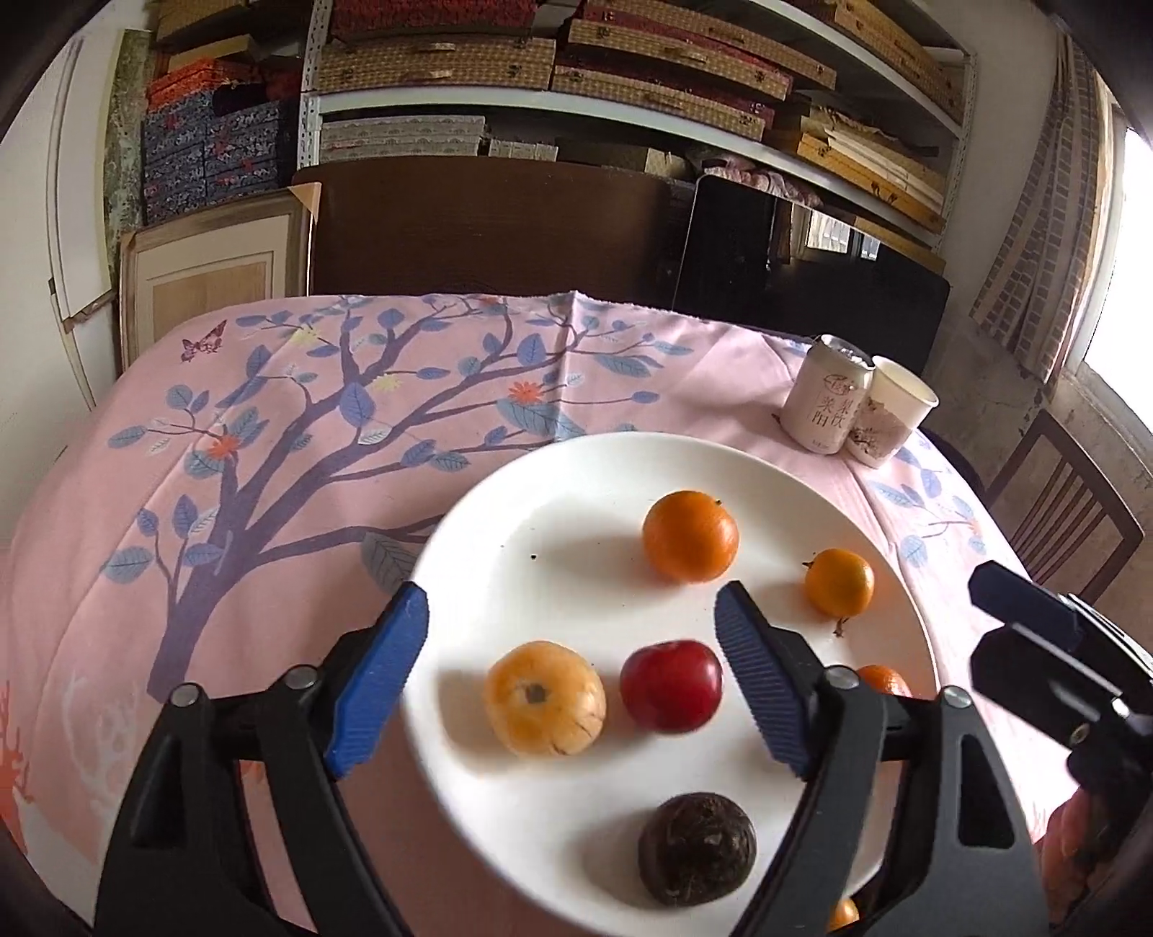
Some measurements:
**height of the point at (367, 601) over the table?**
roughly 0.0 centimeters

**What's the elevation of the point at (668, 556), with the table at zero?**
roughly 2.9 centimeters

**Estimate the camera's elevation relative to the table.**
roughly 17.9 centimeters

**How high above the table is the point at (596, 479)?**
roughly 1.9 centimeters

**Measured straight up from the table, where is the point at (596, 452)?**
roughly 2.9 centimeters

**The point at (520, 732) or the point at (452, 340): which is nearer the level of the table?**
the point at (452, 340)

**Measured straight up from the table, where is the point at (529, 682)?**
roughly 3.9 centimeters

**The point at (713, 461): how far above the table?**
roughly 2.6 centimeters

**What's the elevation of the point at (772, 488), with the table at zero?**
roughly 2.4 centimeters

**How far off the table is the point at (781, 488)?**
roughly 2.6 centimeters

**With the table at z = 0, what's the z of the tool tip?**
roughly 6.7 centimeters

